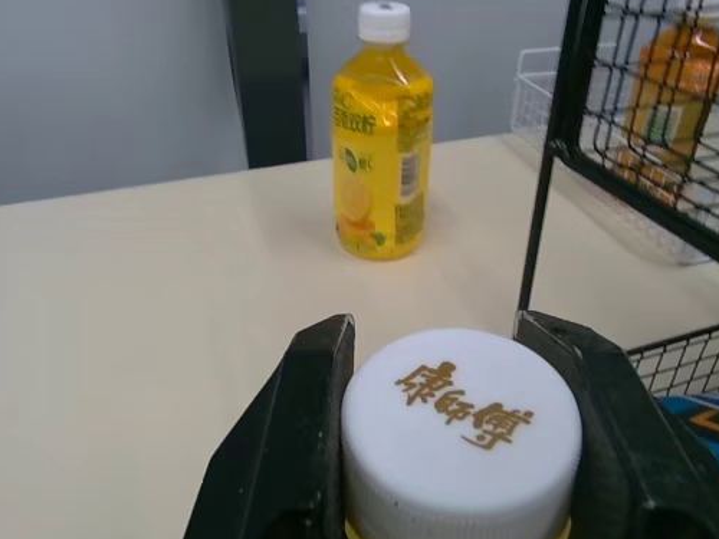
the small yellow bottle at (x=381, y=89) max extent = 16 centimetres
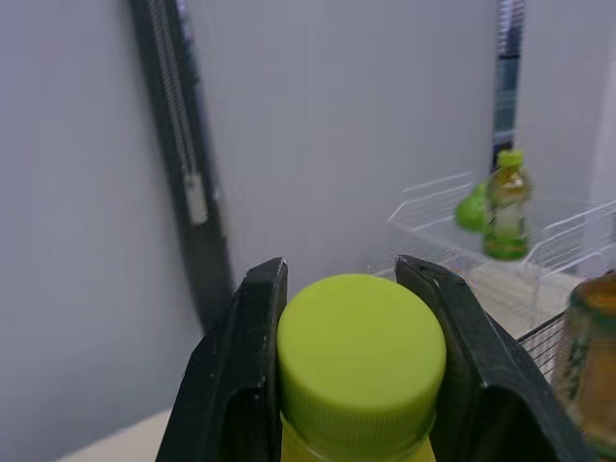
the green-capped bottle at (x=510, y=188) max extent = 16 centimetres
